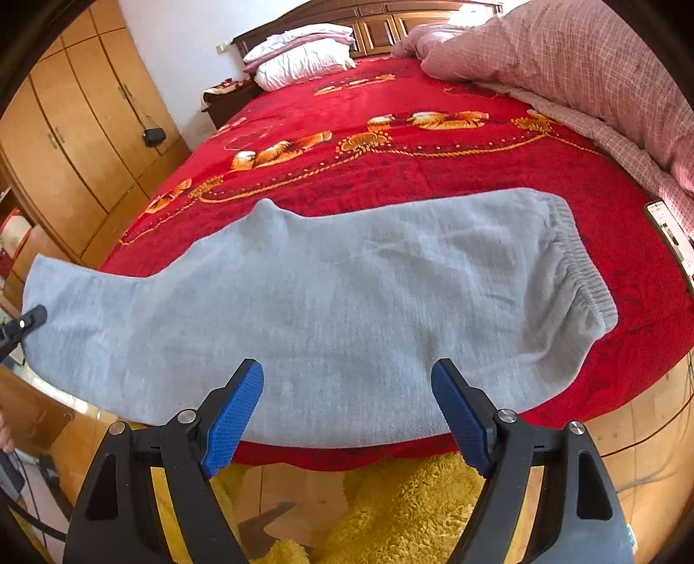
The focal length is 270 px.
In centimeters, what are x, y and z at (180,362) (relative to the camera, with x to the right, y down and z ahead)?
(-14.9, 6.4, 19.9)

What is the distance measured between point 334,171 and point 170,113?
2.72m

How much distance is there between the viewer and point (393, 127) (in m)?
0.36

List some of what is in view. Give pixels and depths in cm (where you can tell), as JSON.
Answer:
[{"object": "quilt", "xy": [586, 78]}, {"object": "pants", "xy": [330, 304], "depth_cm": 18.8}, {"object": "bed cover", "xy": [434, 174], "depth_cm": 25.9}, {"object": "pillows", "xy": [304, 61]}]

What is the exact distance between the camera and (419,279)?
174 mm

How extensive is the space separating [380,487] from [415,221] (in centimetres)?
19.2

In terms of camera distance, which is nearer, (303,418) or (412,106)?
(303,418)

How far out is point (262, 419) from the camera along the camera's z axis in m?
0.16

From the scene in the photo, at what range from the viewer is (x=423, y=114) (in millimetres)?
375

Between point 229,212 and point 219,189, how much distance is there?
4.64 inches

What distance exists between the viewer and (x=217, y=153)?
0.57 metres

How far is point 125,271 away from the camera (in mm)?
334

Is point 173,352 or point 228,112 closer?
point 173,352

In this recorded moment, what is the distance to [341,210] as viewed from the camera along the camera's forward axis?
9.93 inches

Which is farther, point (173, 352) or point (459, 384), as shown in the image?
point (173, 352)

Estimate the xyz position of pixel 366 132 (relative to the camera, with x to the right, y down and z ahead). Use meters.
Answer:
(0.030, -0.251, 0.369)

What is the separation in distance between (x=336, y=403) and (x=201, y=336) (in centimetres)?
13.5

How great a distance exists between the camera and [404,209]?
0.659 ft
